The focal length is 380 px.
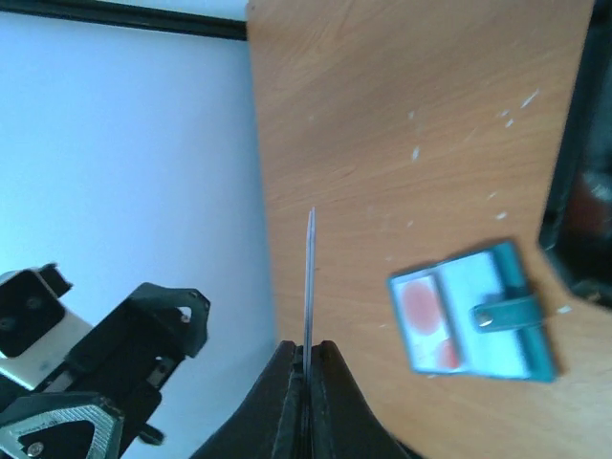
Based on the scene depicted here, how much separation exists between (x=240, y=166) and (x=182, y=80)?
208 millimetres

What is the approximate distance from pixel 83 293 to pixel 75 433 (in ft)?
1.768

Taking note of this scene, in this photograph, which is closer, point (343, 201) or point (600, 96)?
point (600, 96)

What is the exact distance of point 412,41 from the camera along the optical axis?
0.359 meters

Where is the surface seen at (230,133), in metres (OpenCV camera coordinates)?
(-0.161, -0.202, 0.803)

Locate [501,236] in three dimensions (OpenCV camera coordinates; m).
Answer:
(0.156, 0.007, 0.297)

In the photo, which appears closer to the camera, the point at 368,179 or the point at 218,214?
the point at 368,179

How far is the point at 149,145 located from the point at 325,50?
0.414 metres

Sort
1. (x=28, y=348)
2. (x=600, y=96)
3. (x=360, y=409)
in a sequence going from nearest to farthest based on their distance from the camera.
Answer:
(x=360, y=409) < (x=600, y=96) < (x=28, y=348)

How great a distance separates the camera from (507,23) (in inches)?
10.84

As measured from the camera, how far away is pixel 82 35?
682 millimetres

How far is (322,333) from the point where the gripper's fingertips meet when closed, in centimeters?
50.5

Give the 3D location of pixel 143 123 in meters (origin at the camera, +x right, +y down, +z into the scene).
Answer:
(-0.316, -0.203, 0.726)

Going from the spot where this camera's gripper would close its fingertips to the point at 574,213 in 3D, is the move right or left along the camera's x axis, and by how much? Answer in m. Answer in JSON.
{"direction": "right", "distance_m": 0.136}

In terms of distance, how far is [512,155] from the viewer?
282mm

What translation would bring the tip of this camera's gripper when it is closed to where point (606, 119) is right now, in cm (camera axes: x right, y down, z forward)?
(14.3, -8.5, 8.2)

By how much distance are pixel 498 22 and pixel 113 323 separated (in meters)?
0.358

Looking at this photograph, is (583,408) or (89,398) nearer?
(89,398)

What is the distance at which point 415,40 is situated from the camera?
35.6 centimetres

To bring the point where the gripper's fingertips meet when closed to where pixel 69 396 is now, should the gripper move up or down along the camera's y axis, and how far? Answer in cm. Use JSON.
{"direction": "down", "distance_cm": 5.0}

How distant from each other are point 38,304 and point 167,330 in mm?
82

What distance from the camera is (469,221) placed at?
12.68 inches

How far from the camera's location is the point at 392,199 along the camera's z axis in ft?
1.341

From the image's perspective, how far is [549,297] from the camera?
0.268 metres

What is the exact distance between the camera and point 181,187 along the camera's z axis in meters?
0.754

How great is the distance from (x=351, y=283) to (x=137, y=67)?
59.3 cm

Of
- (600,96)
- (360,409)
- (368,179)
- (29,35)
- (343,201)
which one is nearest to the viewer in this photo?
(360,409)
